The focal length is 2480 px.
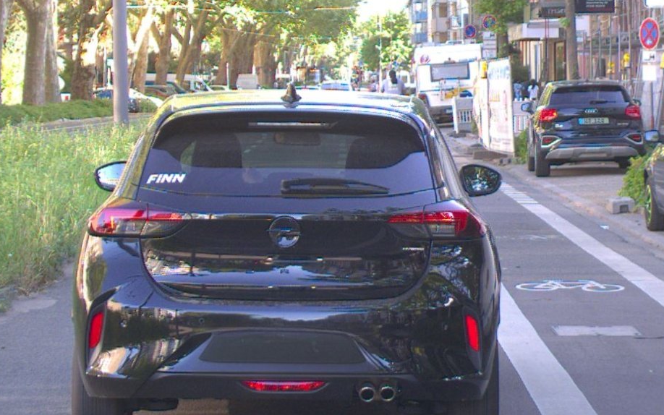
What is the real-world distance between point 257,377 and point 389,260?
0.64m

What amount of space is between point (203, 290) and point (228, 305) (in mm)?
116

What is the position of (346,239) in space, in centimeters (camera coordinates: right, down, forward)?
(5, 12, 902)

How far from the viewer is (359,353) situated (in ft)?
29.5

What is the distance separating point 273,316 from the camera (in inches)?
356

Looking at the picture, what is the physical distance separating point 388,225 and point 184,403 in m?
1.00

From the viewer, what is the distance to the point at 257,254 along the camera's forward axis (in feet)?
29.5

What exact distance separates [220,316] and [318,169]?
72 centimetres

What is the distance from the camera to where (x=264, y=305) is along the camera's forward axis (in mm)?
9007

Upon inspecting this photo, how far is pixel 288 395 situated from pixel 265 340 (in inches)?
9.5

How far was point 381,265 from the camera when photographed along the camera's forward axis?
9.03 meters

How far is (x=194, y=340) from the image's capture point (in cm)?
907

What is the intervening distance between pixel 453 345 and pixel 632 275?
442 inches

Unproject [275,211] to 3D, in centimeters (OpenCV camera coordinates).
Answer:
(-21, 2, 917)

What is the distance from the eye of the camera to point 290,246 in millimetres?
8932

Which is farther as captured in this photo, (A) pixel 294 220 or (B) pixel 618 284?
(B) pixel 618 284

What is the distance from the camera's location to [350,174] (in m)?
9.44

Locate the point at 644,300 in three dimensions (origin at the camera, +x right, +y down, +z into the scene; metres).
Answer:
(2.27, 0.67, 18.08)

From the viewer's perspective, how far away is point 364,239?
29.7ft
